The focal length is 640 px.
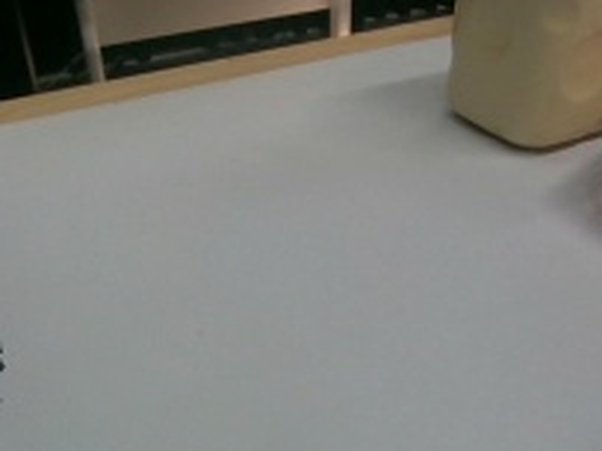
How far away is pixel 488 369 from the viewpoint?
9.23 inches

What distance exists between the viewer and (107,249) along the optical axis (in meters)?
0.294

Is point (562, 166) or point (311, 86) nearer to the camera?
point (562, 166)

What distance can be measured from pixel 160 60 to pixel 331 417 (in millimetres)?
2081

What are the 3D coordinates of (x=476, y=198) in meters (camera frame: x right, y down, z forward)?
(0.088, -0.013, 0.332)

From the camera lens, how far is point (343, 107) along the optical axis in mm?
426

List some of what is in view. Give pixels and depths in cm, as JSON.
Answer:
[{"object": "cup", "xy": [559, 22], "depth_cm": 32.6}]

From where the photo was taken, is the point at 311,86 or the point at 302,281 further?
the point at 311,86

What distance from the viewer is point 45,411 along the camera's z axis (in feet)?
0.707

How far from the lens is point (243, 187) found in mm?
342

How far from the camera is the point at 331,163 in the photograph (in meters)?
0.362

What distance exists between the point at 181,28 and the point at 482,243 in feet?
5.394

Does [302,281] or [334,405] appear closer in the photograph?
[334,405]

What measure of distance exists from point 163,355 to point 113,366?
0.062 ft

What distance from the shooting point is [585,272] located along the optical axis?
282 mm

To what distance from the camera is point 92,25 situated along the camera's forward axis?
1633 mm

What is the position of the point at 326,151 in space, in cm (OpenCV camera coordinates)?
(1.4, -4.3, 37.5)

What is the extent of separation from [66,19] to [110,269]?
63.01 inches
